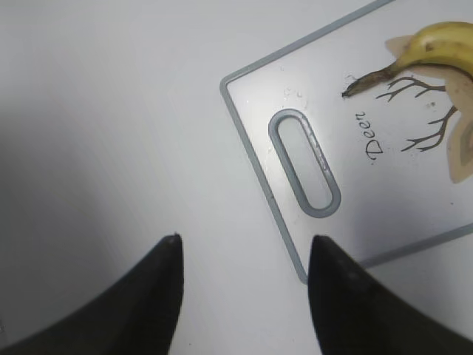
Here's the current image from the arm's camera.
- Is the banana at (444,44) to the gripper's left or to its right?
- right
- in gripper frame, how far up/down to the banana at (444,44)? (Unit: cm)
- 6 cm up
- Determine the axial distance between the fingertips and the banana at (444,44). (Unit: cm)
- 21 cm
